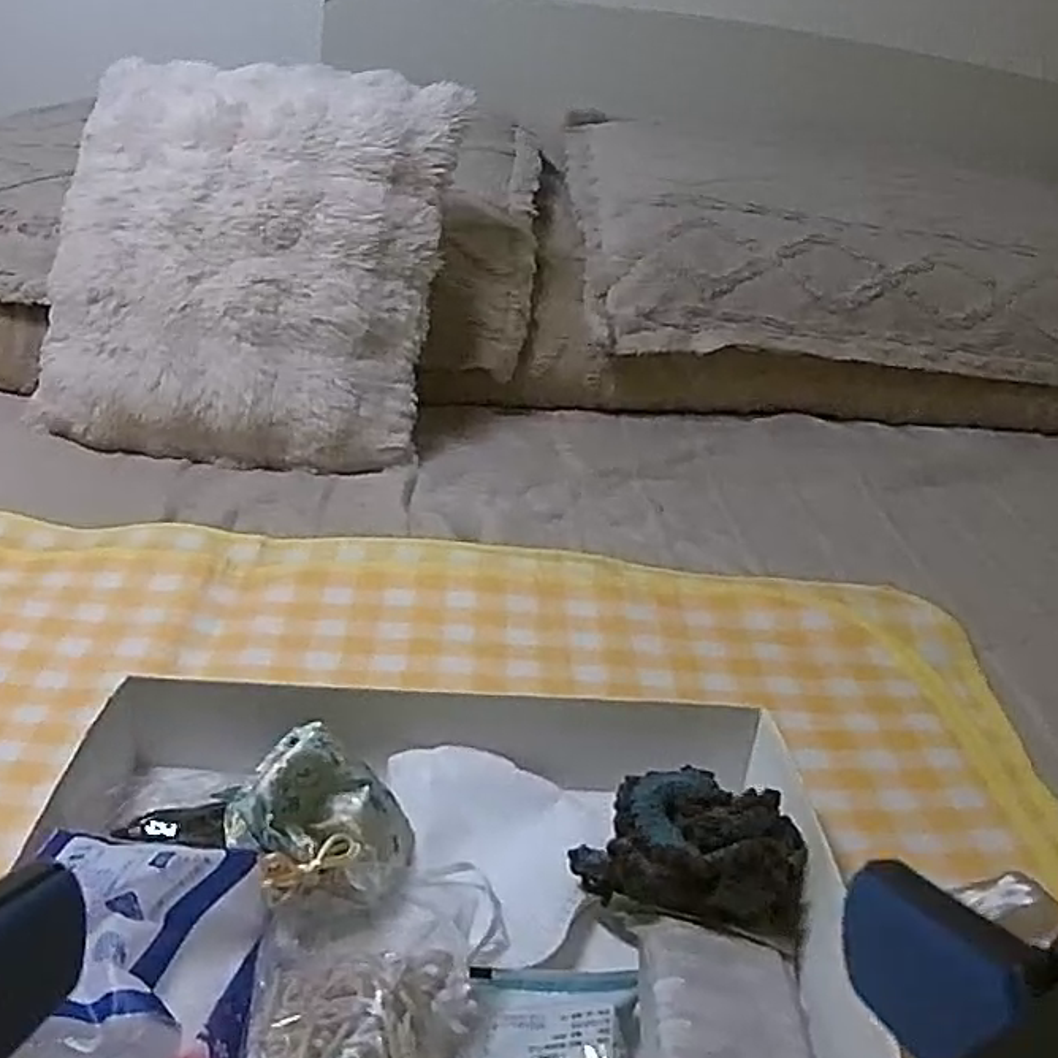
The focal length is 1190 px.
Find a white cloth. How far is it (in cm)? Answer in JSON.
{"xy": [498, 827], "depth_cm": 53.3}
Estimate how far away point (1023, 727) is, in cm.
63.6
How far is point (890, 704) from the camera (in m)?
0.66
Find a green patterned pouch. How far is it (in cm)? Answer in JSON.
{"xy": [323, 795], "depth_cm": 48.3}
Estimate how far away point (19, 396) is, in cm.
109.1
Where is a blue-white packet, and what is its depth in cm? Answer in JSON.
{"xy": [149, 930], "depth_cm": 38.4}
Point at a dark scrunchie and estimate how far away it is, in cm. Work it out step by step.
Pixel: (704, 835)
Endpoints: (613, 826), (803, 877)
Size in pixels = sqrt((803 - 613)^2 + (877 - 826)^2) = 197 px
Real size ≈ 8.1 cm
Distance from the camera = focal length * real size / size in pixels = 1190 * 8.1 / 197 = 48.9 cm
